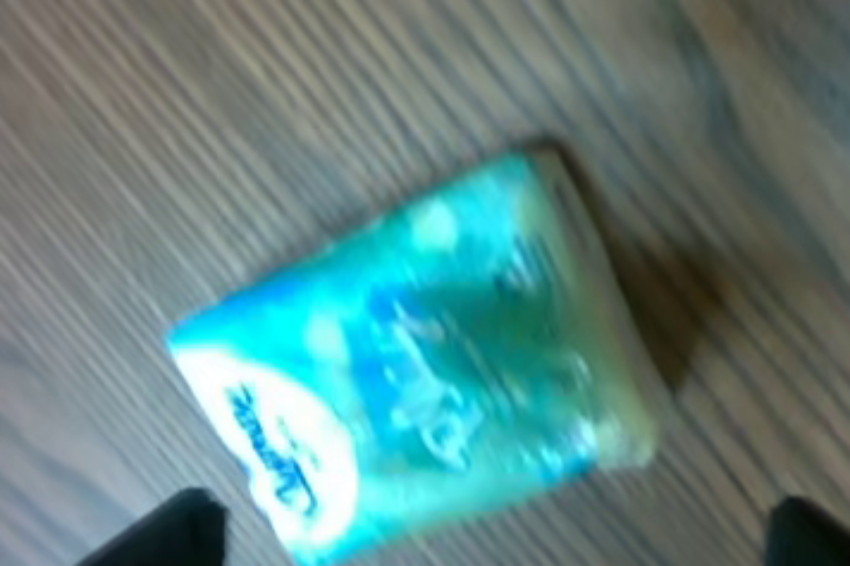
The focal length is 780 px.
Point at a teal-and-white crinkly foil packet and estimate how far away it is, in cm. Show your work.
Position in the image: (419, 376)
Opposite edges: (354, 234), (491, 507)
Apparent span = √((491 − 354)² + (507 − 234)²) = 305 px
Physical span ≈ 5.0 cm
Distance = focal length × physical span / apparent span = 780 × 5.0 / 305 = 12.8 cm
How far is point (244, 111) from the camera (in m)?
0.150
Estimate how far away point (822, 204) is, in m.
0.129
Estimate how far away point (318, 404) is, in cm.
12.4
